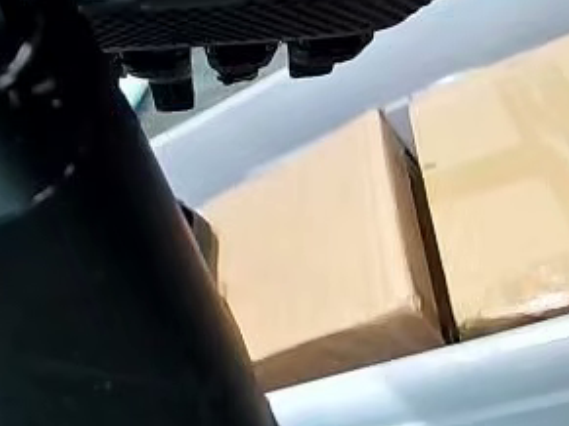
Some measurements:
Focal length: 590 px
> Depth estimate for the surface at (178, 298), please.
0.072 m
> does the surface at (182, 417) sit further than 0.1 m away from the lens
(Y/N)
N
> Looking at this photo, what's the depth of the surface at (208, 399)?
0.079 m
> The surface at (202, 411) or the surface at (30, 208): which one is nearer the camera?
the surface at (30, 208)
